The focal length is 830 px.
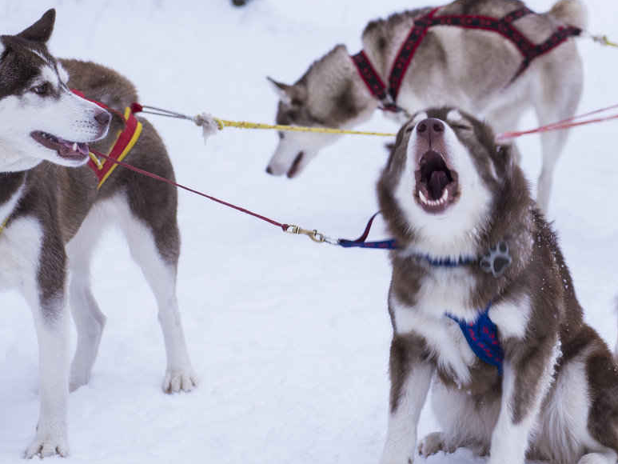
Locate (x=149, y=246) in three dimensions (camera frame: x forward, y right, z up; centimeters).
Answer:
(349, -67, -6)

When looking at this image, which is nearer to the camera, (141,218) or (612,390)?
(612,390)

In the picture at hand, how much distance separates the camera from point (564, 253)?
203 inches

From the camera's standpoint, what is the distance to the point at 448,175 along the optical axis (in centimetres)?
241

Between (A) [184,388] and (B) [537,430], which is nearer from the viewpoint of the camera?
(B) [537,430]

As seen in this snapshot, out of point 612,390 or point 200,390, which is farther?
point 200,390

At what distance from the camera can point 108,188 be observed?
336 cm

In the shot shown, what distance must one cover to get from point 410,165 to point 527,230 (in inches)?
16.7

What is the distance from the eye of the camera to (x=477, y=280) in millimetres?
2392

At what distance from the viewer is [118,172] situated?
133 inches

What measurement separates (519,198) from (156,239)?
1646 mm

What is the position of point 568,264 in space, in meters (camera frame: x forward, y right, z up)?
(4.99, 1.57, -0.19)

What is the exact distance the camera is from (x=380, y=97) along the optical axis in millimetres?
5425

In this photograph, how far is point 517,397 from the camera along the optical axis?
2.42 meters

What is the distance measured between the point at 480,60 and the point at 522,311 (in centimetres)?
335

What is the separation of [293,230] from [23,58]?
1.06 m

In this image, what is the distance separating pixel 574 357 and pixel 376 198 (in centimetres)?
81

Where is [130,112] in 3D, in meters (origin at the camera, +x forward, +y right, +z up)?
(3.39, -0.73, 0.49)

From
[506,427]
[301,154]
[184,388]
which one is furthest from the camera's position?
[301,154]

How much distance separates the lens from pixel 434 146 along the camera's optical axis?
2.33 metres

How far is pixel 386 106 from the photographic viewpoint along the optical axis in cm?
549

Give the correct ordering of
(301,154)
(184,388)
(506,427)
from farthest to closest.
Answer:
(301,154)
(184,388)
(506,427)

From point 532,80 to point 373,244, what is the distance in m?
3.43
